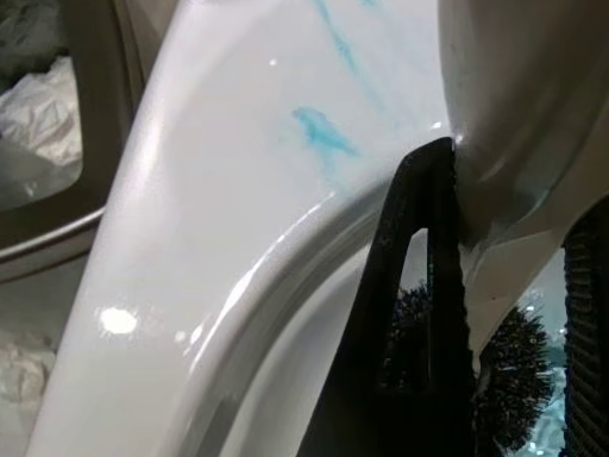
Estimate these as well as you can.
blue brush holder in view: nope
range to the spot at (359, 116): 275 millimetres
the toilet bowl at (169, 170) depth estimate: 280 millimetres
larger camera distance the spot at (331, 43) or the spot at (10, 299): the spot at (10, 299)
